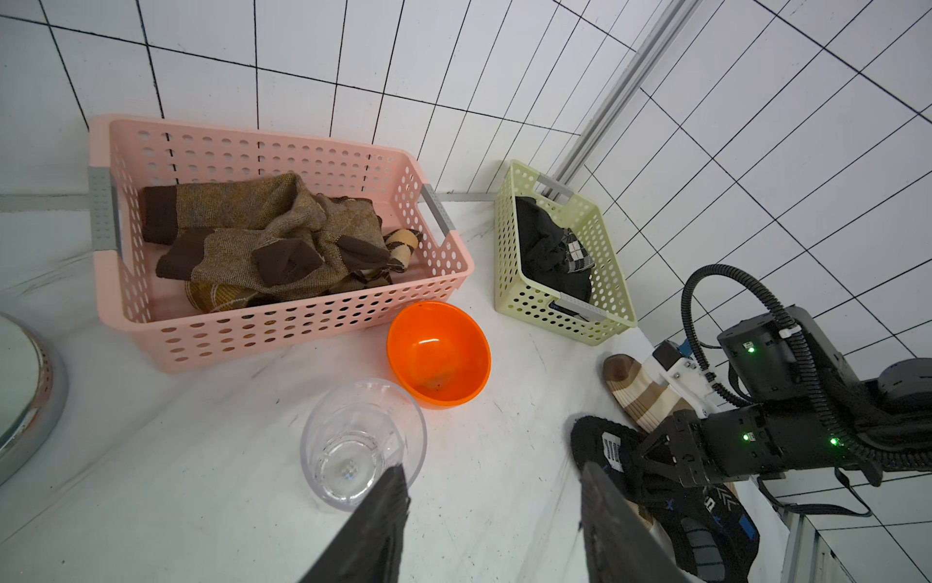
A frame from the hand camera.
Fingertips to the pink basket at column 143, row 152: how far?
1. 0.622 m 2. 0.923 m 3. 1.368 m 4. 0.420 m
Answer: 4. 0.420 m
Tell me the sideways offset of the orange bowl at column 438, row 345 relative to the end effector.
1. left: 0.049 m 2. right: 0.049 m
Answer: 1. left: 0.049 m
if the hand moves 0.1 m straight ahead, does it still fall short of the orange bowl at column 438, row 345
1. No 2. Yes
Answer: 2. Yes
